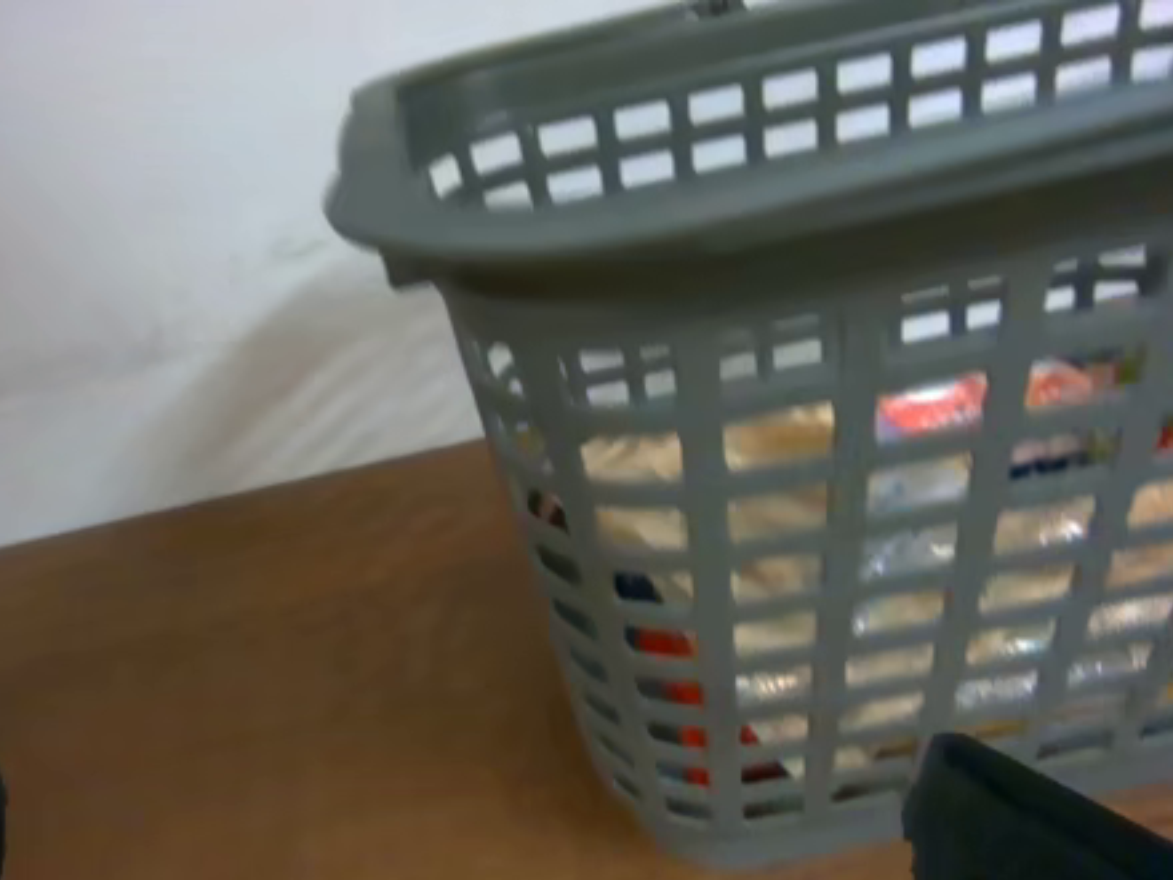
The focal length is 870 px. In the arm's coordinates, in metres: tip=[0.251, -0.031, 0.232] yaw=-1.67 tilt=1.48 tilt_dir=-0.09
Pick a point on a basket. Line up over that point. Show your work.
Basket: pixel (878, 268)
Going straight down, the gripper lands: below the image
Gap right in the image: about 0.077 m
Gap up in the image: about 0.095 m
Image right, in the arm's axes = (cos(yaw), sin(yaw)) = (cos(-1.67), sin(-1.67)) = (-0.099, -0.995)
Image up, in the arm's axes = (-sin(yaw), cos(yaw)) = (0.995, -0.099)
Move = gap right * image right + gap up * image up = 0.077 * (-0.099, -0.995) + 0.095 * (0.995, -0.099) = (0.087, -0.086) m
Goal = tip + move = (0.251, -0.031) + (0.087, -0.086) = (0.338, -0.117) m
Distance to move = sqrt(0.087^2 + (-0.086)^2) = 0.122 m
Lined up already (within 0.02 m)? 0.122 >= 0.02, so no
